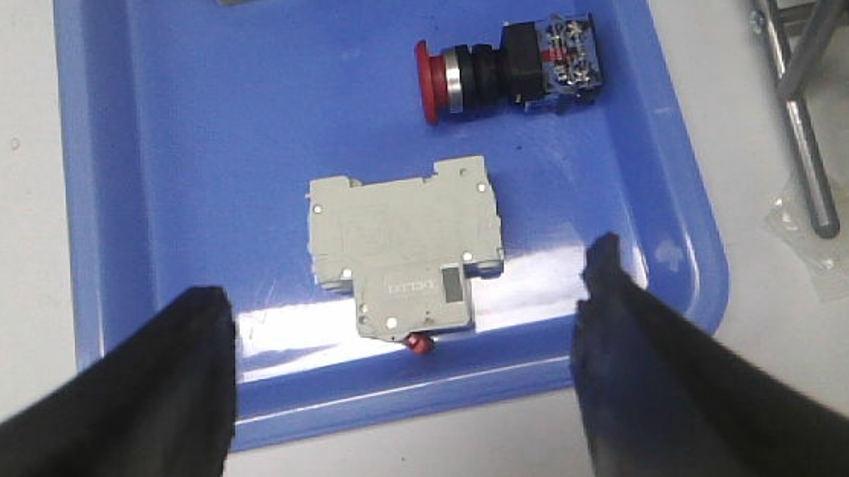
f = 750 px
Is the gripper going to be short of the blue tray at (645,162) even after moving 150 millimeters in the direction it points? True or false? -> true
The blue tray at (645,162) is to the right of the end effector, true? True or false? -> true
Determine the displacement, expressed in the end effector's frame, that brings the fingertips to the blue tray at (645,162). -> 101 millimeters right; 36 millimeters down; 188 millimeters forward
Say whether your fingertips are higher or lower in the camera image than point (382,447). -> higher
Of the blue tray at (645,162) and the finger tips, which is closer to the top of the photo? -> the blue tray at (645,162)
